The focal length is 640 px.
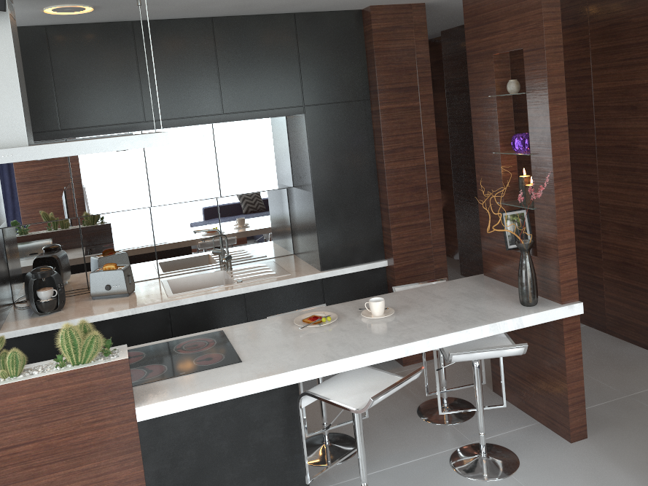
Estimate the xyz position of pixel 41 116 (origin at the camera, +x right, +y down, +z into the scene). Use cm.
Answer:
(-170, -75, 381)

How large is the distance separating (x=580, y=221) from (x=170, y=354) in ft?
10.8

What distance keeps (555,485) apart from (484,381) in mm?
741

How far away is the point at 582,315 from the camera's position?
5.16m

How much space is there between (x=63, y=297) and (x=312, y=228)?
1.71m

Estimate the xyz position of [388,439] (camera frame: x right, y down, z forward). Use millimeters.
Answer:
(363, 1105, 3782)

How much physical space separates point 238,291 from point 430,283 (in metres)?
1.27

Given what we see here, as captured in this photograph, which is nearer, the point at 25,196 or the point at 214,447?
the point at 214,447

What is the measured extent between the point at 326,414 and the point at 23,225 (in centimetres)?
237

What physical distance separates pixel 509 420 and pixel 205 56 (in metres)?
2.89

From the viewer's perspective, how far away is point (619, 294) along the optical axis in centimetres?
472

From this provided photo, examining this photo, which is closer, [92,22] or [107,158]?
[92,22]

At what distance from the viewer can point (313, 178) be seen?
4.43 metres

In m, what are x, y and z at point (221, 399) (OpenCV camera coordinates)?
(-0.44, 0.66, 2.83)

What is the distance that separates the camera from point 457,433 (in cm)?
376

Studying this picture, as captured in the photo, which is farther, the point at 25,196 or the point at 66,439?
the point at 25,196

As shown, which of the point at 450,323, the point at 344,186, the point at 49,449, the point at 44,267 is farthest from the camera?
the point at 344,186

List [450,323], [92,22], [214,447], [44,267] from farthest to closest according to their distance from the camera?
1. [44,267]
2. [92,22]
3. [450,323]
4. [214,447]

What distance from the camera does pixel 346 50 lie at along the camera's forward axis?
436 centimetres

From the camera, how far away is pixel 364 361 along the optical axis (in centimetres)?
303

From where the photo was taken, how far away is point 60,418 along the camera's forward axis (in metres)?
2.66

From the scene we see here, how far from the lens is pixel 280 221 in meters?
5.11

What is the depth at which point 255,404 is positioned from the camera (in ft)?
10.2
